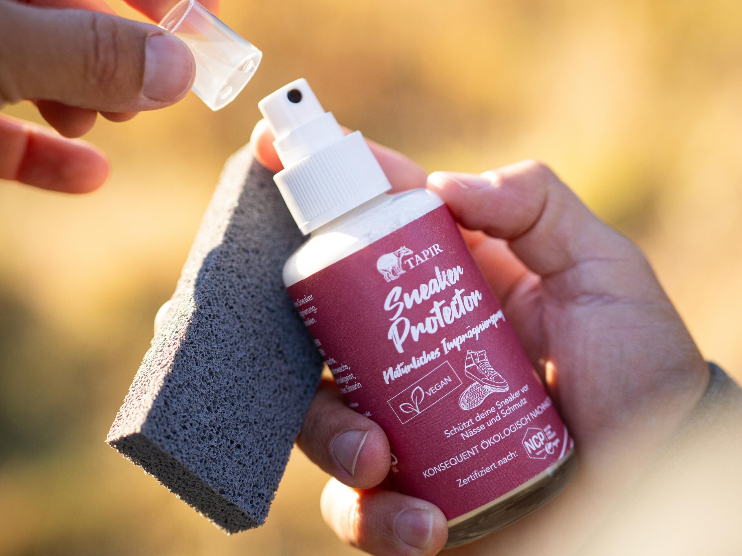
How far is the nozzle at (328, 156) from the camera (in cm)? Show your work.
Opposite edges: (279, 88), (347, 212)
Physical size ≈ 3.7 cm
Size in the image = sqrt((347 - 279)^2 + (212 - 88)^2) = 141 px
Focal length ≈ 1930 px
Depth = focal length * physical size / size in the image = 1930 * 3.7 / 141 = 50.6 cm
